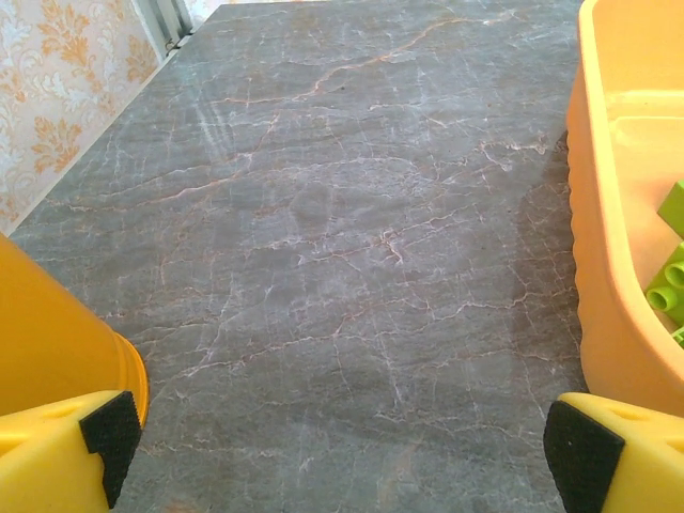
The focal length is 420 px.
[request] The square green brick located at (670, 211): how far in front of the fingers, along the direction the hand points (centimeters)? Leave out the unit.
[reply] 11.2
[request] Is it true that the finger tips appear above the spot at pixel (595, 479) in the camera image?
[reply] yes
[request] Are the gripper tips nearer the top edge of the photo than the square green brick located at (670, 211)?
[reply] no
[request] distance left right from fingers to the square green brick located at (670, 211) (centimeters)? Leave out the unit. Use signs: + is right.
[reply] +14.8
